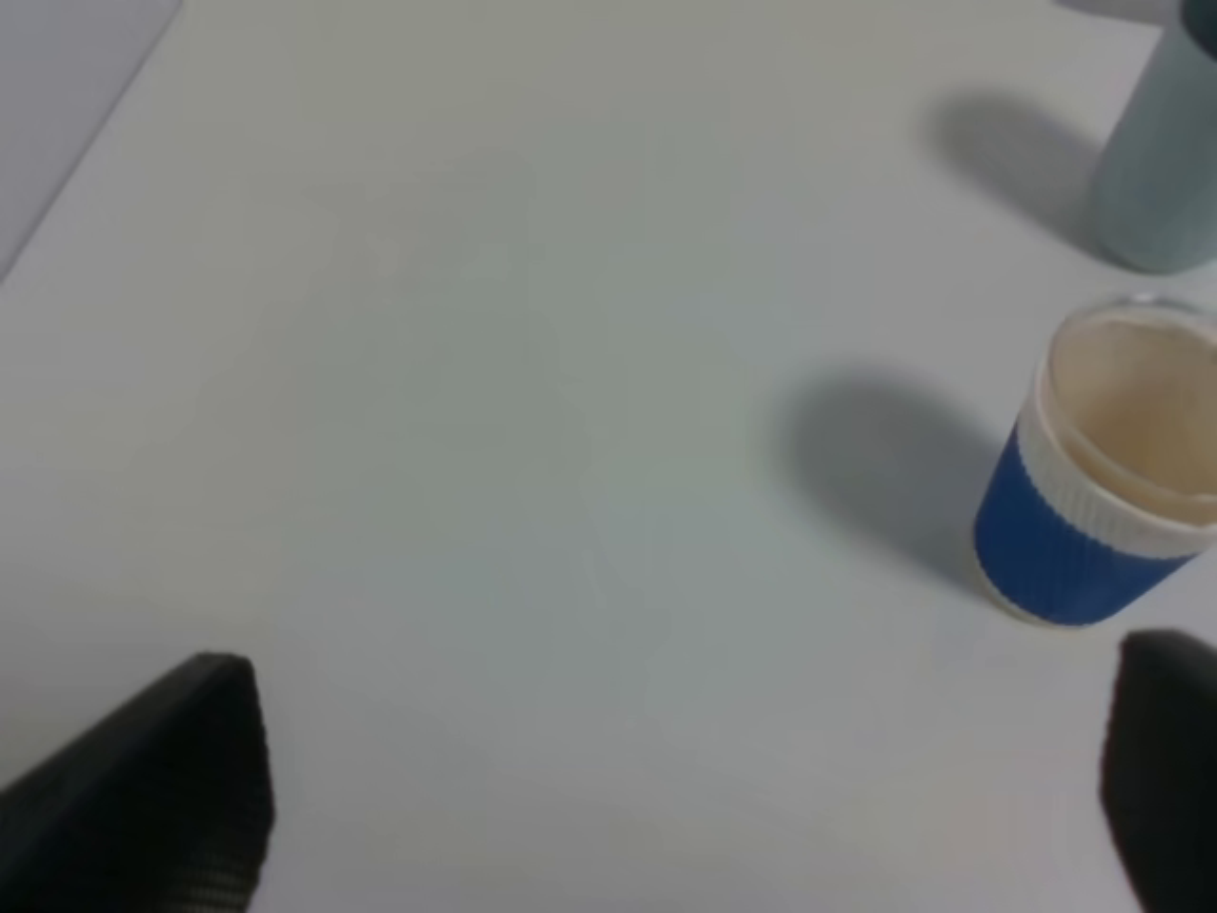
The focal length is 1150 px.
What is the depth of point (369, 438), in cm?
48.2
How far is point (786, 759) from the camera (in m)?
0.404
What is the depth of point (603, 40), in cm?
63.8
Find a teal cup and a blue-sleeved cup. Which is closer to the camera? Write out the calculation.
Teal cup: pixel (1160, 153), depth: about 49.3 cm
Blue-sleeved cup: pixel (1098, 499), depth: about 36.0 cm
Compare the depths: 36.0 < 49.3
Closer to the camera: blue-sleeved cup
